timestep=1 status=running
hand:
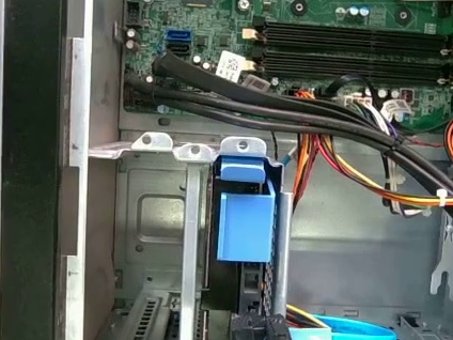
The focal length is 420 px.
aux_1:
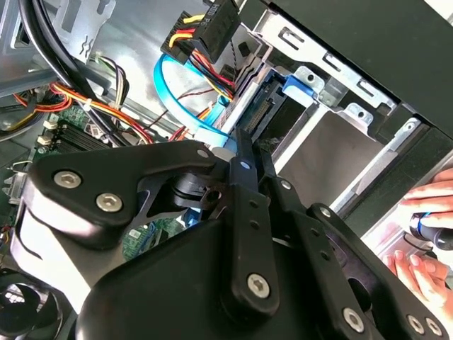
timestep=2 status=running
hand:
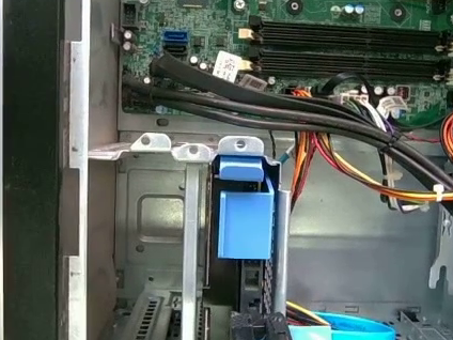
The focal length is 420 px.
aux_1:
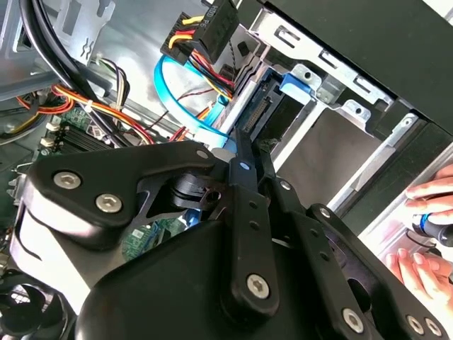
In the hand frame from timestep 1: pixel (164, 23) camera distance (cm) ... 28.9
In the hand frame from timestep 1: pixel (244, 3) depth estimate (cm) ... 28.9
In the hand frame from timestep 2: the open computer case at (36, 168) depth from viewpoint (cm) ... 14.4
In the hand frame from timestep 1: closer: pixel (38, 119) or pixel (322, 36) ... pixel (38, 119)
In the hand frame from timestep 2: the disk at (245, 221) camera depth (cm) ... 16.4
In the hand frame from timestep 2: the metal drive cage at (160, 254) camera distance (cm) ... 32.1
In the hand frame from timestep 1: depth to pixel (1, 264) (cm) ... 14.4
